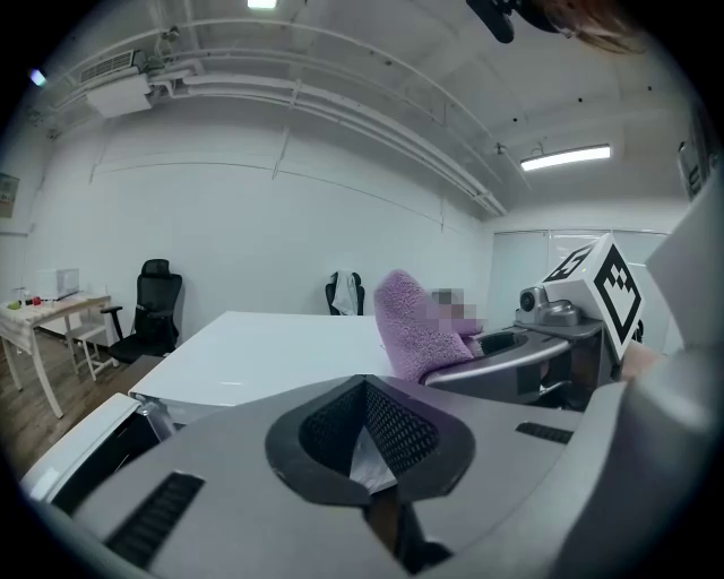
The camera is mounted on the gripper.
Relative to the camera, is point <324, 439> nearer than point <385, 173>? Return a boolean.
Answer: True
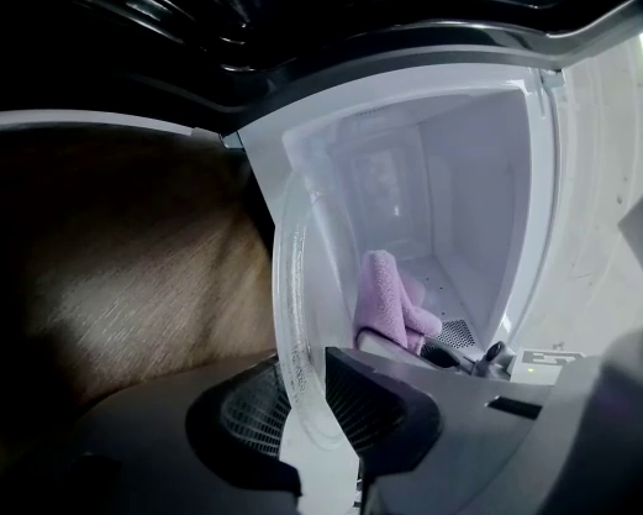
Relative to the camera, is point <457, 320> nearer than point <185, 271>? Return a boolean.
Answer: False
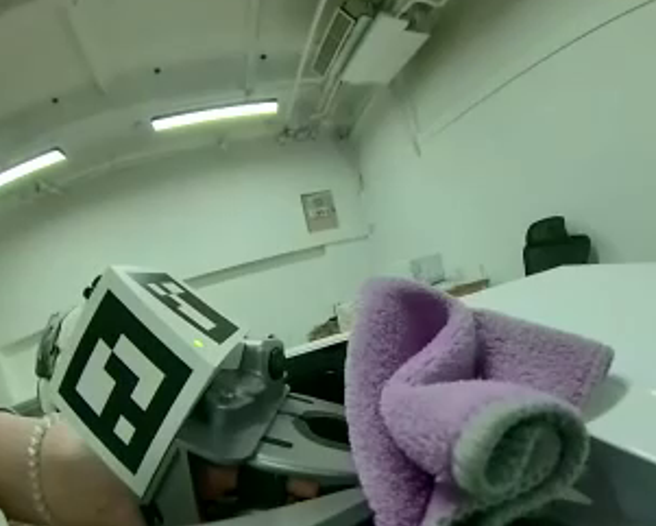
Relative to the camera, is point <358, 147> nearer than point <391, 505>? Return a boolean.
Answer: False
